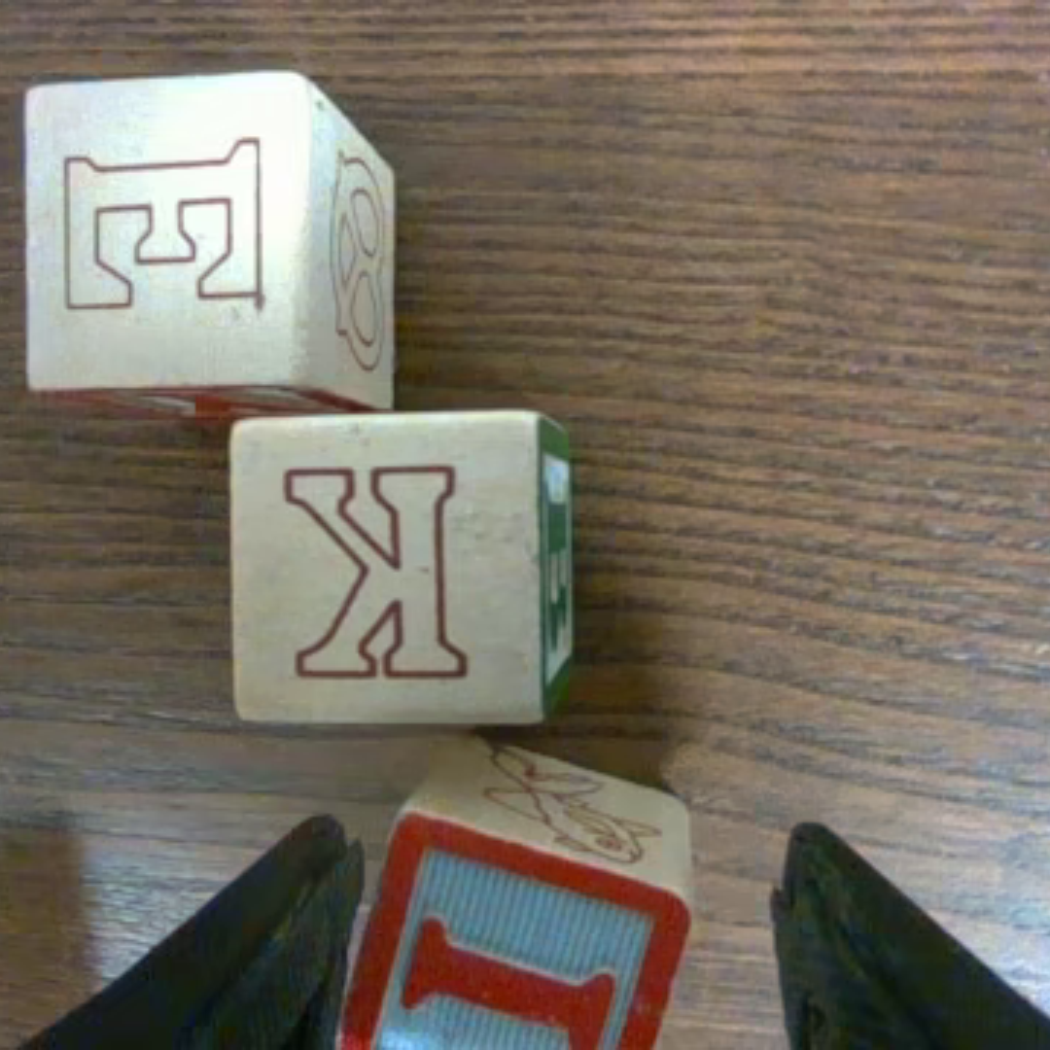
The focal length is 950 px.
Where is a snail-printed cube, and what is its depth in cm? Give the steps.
Location: (208, 185)
Edge pixels: (27, 245), (392, 245)
Apparent size = 392 - 27 = 365 px
Actual size ~ 3.8 cm
Depth = focal length * actual size / apparent size = 950 * 3.8 / 365 = 9.9 cm
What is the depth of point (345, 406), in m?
0.11
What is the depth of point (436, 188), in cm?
12.1
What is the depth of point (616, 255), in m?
0.12
